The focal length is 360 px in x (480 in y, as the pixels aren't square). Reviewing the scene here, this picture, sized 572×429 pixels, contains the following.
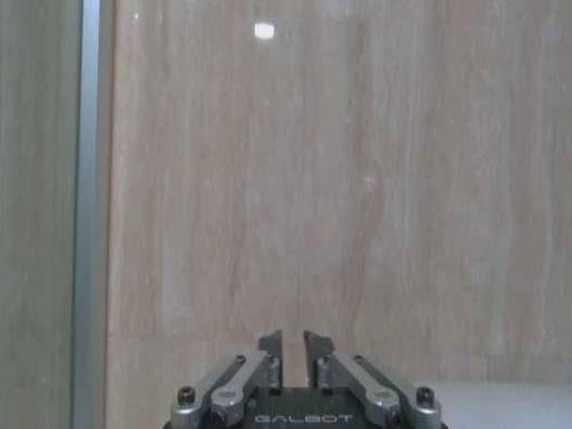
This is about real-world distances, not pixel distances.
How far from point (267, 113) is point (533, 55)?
16.52 inches

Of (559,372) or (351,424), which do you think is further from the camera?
(559,372)

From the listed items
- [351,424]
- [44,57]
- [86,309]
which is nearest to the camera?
[351,424]

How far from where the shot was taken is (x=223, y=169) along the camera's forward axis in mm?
536

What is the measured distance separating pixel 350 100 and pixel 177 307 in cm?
34.8

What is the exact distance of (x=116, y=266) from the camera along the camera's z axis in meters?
0.521

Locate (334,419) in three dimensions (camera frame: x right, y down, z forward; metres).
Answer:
(0.017, 0.053, 0.122)

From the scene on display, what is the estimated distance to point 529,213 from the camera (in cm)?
56.1

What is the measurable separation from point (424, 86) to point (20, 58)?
603 millimetres

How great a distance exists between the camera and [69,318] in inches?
19.83

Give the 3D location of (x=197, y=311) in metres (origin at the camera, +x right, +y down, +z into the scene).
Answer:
(-0.132, 0.108, 0.524)

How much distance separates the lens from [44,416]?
1.633ft

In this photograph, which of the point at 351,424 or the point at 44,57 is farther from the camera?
the point at 44,57

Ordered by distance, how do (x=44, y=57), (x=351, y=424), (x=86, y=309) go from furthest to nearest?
(x=44, y=57) → (x=86, y=309) → (x=351, y=424)

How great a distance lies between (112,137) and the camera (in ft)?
1.738

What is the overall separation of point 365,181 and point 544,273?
0.998 ft

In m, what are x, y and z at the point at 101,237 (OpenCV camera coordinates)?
(-0.265, 0.025, 0.509)

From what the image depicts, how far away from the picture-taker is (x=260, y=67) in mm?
545

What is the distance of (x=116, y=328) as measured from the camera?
0.516 m

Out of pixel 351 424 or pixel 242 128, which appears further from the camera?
pixel 242 128

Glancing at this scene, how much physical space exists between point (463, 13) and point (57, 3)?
61.1cm

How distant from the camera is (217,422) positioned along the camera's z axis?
0.124 m

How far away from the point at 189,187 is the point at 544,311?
1.859ft
